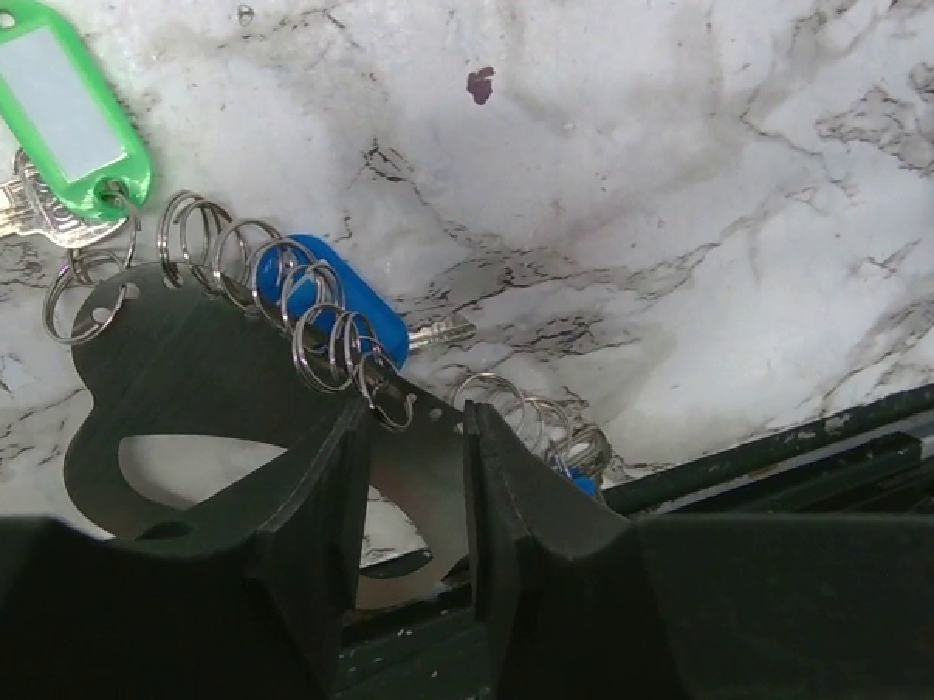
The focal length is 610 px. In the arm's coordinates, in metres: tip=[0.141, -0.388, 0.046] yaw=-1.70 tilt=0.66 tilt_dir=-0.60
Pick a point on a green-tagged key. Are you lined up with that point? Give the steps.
Green-tagged key: pixel (51, 96)
Spot straight below the gripper: (395, 385)
Offset right in the image ~ -0.073 m
Offset up in the image ~ 0.073 m
Image right, in the arm's axes = (cos(yaw), sin(yaw)) = (cos(-1.70), sin(-1.70)) = (-0.129, -0.992)
Image up, in the arm's axes = (-sin(yaw), cos(yaw)) = (0.992, -0.129)
Move = offset right * image right + offset up * image up = -0.073 * (-0.129, -0.992) + 0.073 * (0.992, -0.129) = (0.082, 0.063) m
Goal = tip + move = (0.141, -0.388) + (0.082, 0.063) = (0.223, -0.325) m
Length of the move = sqrt(0.082**2 + 0.063**2) = 0.103 m
Lined up (within 0.02 m)? 0.103 >= 0.02, so no
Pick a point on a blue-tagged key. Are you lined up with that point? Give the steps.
Blue-tagged key: pixel (363, 298)
Spot straight below the gripper: (395, 385)
Offset right in the image ~ -0.006 m
Offset up in the image ~ 0.023 m
Image right, in the arm's axes = (cos(yaw), sin(yaw)) = (cos(-1.70), sin(-1.70)) = (-0.129, -0.992)
Image up, in the arm's axes = (-sin(yaw), cos(yaw)) = (0.992, -0.129)
Move = offset right * image right + offset up * image up = -0.006 * (-0.129, -0.992) + 0.023 * (0.992, -0.129) = (0.024, 0.003) m
Goal = tip + move = (0.141, -0.388) + (0.024, 0.003) = (0.165, -0.385) m
Length of the move = sqrt(0.024**2 + 0.003**2) = 0.024 m
Lined up (within 0.02 m)? 0.024 >= 0.02, so no
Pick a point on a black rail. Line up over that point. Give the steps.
Black rail: pixel (778, 452)
Spot straight below the gripper: (395, 385)
Offset right in the image ~ 0.162 m
Offset up in the image ~ -0.056 m
Image right, in the arm's axes = (cos(yaw), sin(yaw)) = (cos(-1.70), sin(-1.70)) = (-0.129, -0.992)
Image up, in the arm's axes = (-sin(yaw), cos(yaw)) = (0.992, -0.129)
Move = offset right * image right + offset up * image up = 0.162 * (-0.129, -0.992) + (-0.056) * (0.992, -0.129) = (-0.076, -0.153) m
Goal = tip + move = (0.141, -0.388) + (-0.076, -0.153) = (0.065, -0.541) m
Length of the move = sqrt((-0.076)**2 + (-0.153)**2) = 0.171 m
Lined up before moving (within 0.02 m)? 0.171 >= 0.02, so no
